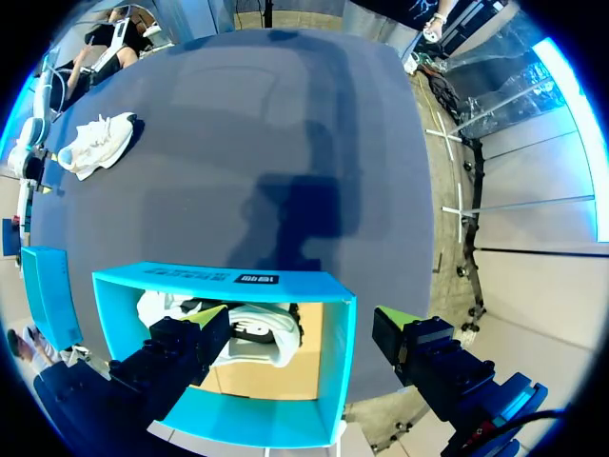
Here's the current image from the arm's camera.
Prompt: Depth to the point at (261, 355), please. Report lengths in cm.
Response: 24.3 cm or so.

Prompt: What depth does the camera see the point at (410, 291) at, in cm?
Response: Around 35.4 cm.

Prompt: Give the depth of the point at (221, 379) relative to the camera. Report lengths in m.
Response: Its depth is about 0.310 m.

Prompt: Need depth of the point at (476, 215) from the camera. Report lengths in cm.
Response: Roughly 113.1 cm from the viewpoint.

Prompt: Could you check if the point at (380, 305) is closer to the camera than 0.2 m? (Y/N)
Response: N

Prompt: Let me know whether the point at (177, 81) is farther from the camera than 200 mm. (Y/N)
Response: Y

